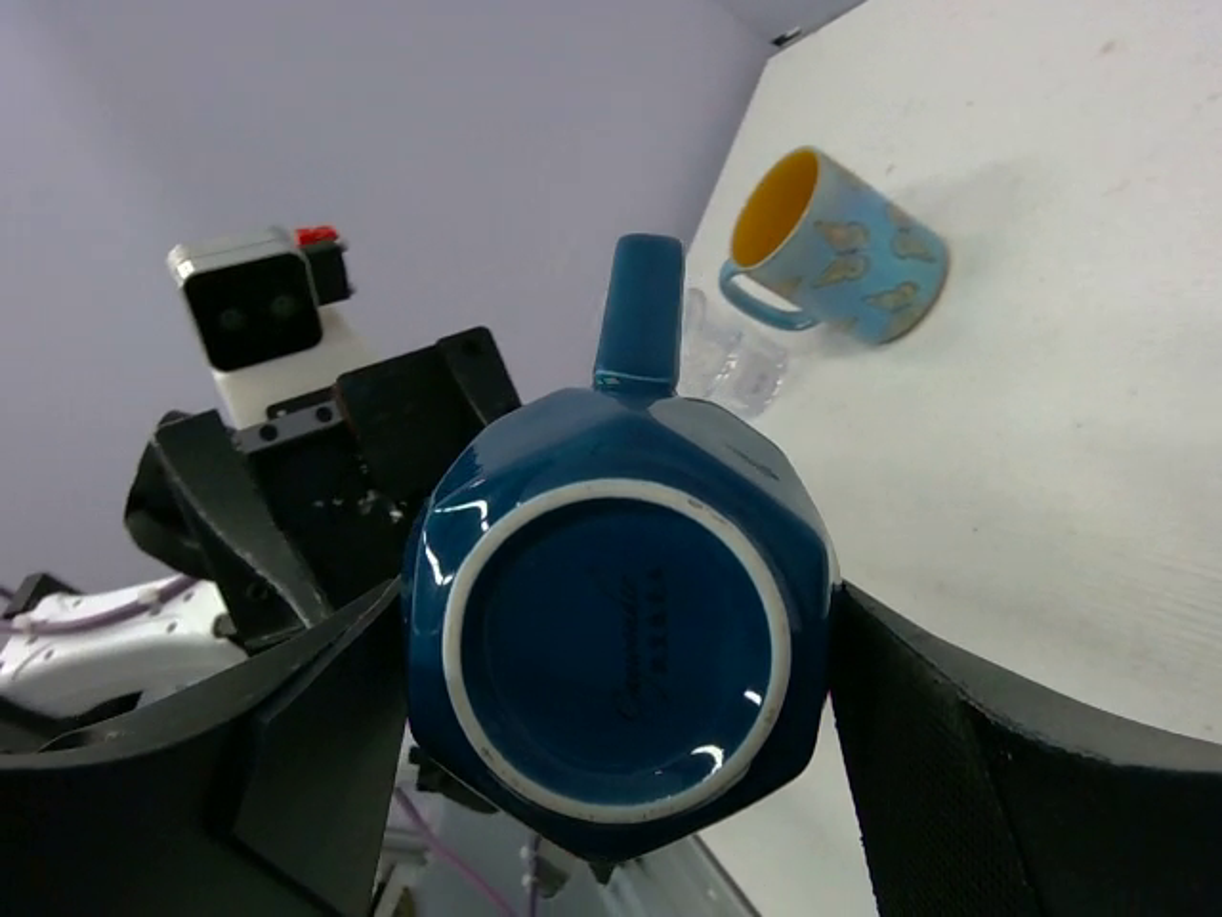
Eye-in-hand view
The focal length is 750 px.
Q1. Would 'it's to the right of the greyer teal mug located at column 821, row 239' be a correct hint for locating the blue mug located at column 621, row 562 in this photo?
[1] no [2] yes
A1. [1] no

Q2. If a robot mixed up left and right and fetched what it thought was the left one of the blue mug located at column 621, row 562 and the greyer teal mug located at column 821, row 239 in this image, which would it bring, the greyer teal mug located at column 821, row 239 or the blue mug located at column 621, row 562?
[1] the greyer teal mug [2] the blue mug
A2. [1] the greyer teal mug

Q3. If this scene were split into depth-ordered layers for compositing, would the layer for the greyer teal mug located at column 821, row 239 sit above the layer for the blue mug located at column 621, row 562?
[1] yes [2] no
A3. [2] no

